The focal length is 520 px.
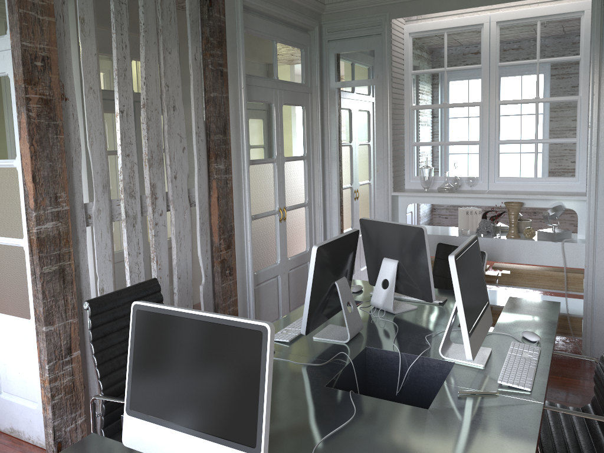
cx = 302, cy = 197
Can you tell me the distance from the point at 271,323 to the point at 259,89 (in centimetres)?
282

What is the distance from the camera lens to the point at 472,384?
198 cm

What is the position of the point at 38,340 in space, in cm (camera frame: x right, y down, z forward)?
(-120, 65, 238)

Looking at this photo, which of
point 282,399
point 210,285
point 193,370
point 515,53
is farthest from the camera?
point 515,53

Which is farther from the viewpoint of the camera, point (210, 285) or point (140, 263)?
point (210, 285)

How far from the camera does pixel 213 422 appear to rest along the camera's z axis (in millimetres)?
1372

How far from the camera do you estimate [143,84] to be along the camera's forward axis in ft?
9.49

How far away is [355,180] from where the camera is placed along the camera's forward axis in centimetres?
555

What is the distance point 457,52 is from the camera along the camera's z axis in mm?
4480

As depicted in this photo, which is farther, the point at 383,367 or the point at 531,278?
the point at 531,278

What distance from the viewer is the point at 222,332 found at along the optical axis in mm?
1377

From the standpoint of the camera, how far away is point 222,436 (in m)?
1.36

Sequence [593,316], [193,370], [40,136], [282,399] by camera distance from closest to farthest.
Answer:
[193,370] → [282,399] → [40,136] → [593,316]

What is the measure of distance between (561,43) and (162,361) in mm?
3946

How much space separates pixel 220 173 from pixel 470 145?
7.49ft

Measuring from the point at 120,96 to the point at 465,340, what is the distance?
6.74ft

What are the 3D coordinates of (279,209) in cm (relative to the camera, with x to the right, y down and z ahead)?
(-18, 10, 420)

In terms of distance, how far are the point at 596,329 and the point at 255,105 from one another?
9.94 feet

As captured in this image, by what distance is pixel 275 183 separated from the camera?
4161 mm

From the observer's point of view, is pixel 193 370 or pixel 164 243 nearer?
pixel 193 370

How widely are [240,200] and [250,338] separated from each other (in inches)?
92.9

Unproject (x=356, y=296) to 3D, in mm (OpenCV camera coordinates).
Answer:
(326, 596, 3124)

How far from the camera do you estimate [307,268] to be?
4.69 meters
